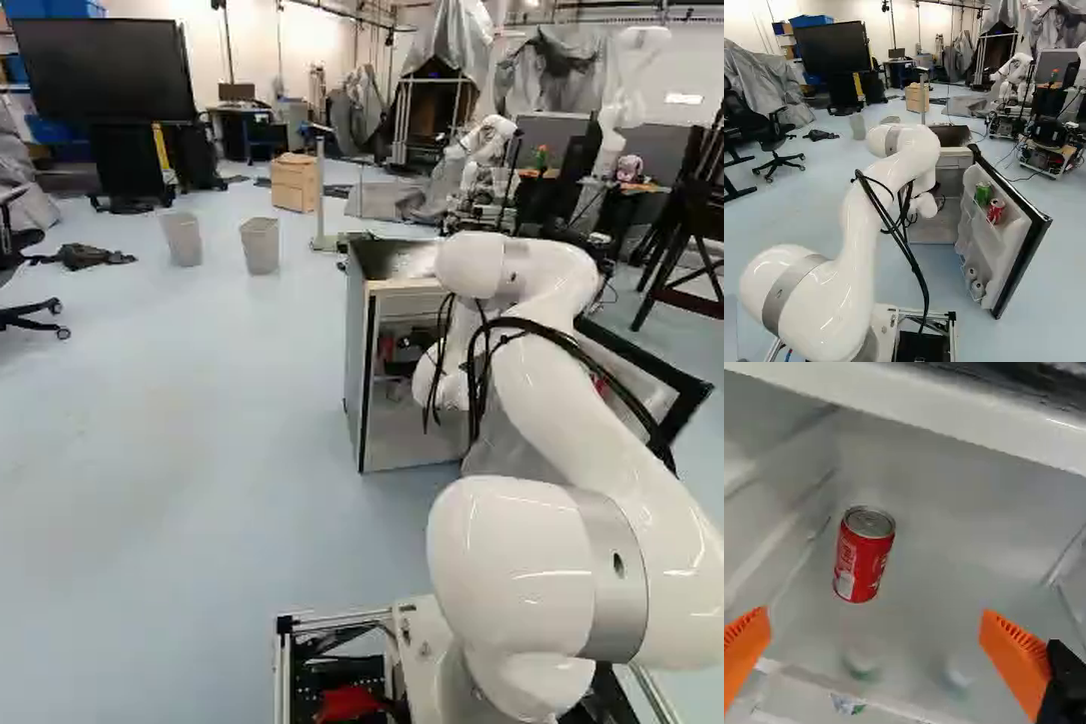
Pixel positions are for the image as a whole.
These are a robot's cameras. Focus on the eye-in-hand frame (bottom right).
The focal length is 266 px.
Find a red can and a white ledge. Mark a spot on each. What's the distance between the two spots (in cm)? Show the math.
Red can: pixel (864, 557), depth ~ 27.0 cm
White ledge: pixel (957, 404), depth ~ 8.9 cm
Offset across the image ~ 6.6 cm
Depth offset = 27.0 - 8.9 = 18.1 cm
Straight-line distance = sqrt(offset across the image**2 + depth offset**2) = sqrt(6.6**2 + 18.1**2) = 19.3 cm
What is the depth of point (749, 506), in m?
0.202
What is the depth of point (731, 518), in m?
0.185
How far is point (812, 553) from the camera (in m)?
0.374
